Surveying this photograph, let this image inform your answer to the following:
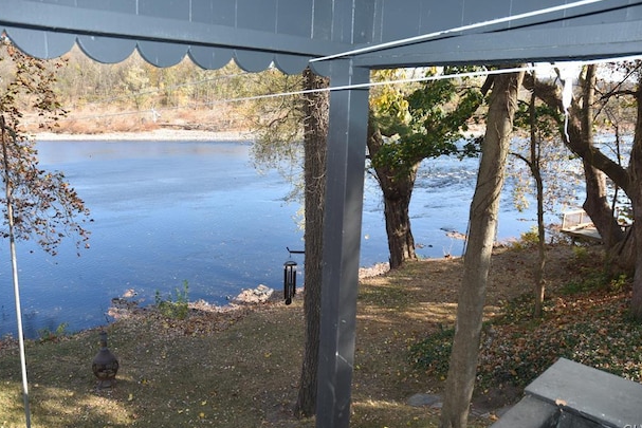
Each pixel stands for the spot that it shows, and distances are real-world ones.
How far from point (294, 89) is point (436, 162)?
743 inches

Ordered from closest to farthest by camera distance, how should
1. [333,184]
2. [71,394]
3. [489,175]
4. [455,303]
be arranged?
[333,184]
[489,175]
[71,394]
[455,303]

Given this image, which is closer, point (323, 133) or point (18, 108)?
point (323, 133)

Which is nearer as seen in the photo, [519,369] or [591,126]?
[519,369]

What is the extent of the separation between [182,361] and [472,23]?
7900 mm

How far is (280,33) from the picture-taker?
2.10m

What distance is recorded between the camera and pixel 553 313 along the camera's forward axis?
8354 millimetres

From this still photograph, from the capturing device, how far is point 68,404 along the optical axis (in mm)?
6784

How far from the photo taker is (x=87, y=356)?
8.62m

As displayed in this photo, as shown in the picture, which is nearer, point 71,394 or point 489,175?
point 489,175

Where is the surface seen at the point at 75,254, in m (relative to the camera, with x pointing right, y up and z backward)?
(-7.95, -1.30, -16.85)

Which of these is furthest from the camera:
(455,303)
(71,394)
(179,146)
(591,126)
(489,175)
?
(179,146)

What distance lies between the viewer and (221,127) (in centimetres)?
3365

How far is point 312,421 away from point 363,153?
15.5 feet

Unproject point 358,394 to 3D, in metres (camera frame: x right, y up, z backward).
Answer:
(0.49, -2.40, -6.87)

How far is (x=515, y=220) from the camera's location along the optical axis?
68.4ft

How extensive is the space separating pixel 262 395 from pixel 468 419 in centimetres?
318

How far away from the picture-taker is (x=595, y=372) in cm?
278

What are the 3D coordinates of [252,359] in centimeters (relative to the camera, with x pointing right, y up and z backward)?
(-114, -242, -861)

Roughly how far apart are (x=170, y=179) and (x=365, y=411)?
20.3 m

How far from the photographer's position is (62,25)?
1623 millimetres

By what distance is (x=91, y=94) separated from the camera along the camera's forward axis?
19.6m

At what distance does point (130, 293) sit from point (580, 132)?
1166 cm
